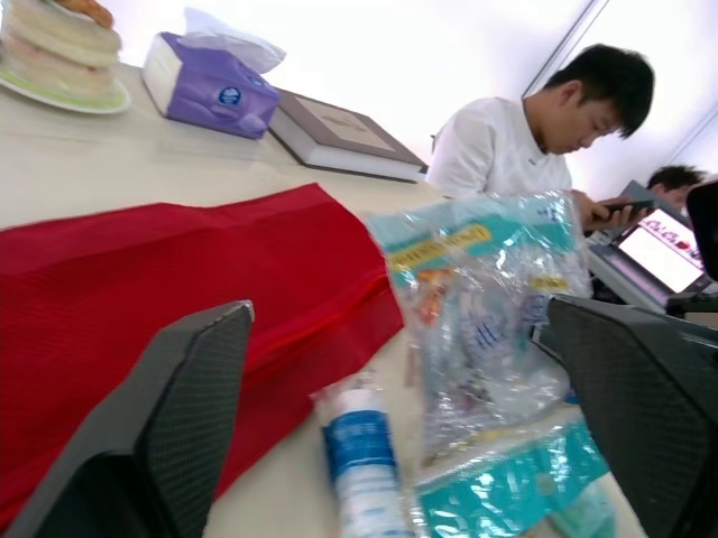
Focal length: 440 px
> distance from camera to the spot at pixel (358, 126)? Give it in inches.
Close to 27.6 inches.
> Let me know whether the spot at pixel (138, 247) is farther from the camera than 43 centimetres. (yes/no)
No.
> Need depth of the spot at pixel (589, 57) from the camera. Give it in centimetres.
The spot at pixel (589, 57) sits about 94.1 centimetres away.
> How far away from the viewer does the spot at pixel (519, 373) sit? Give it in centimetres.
It's 14.0 centimetres away.
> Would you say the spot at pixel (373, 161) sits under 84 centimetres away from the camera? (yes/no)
Yes.
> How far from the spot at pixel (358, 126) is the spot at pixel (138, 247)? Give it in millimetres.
They're about 504 millimetres apart.
